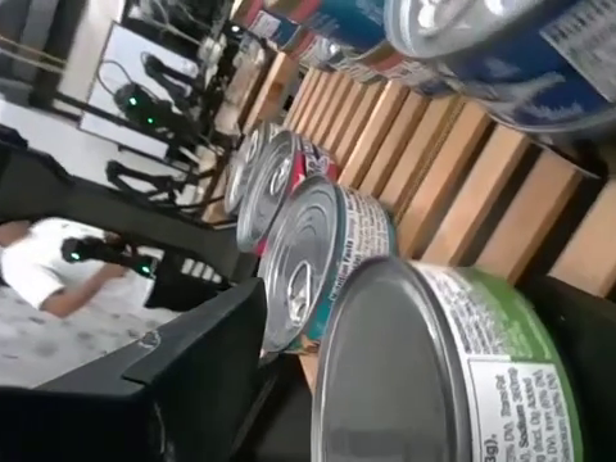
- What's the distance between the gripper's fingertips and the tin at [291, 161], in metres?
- about 0.161 metres
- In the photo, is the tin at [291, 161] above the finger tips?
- yep
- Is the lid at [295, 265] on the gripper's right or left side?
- left
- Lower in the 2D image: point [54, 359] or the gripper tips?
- point [54, 359]
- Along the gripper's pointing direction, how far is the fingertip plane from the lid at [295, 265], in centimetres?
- about 8.5 centimetres
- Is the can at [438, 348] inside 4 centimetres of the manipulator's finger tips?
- yep
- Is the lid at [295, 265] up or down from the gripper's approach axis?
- down
